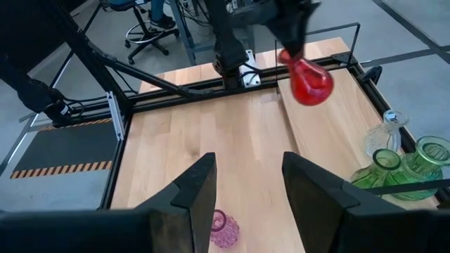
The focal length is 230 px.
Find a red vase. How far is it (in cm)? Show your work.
Position in the image: (311, 79)
Endpoints: (299, 55), (319, 103)
Apparent size = sqrt((319 - 299)**2 + (103 - 55)**2) = 52 px
Real size ~ 8.6 cm
Distance = focal length * real size / apparent size = 230 * 8.6 / 52 = 38.0 cm
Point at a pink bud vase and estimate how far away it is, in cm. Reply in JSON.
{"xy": [226, 227], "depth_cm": 39.7}
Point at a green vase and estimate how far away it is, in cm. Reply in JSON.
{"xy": [368, 178], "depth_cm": 38.1}
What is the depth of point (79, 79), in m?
2.528
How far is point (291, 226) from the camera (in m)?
0.464
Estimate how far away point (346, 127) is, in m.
0.530
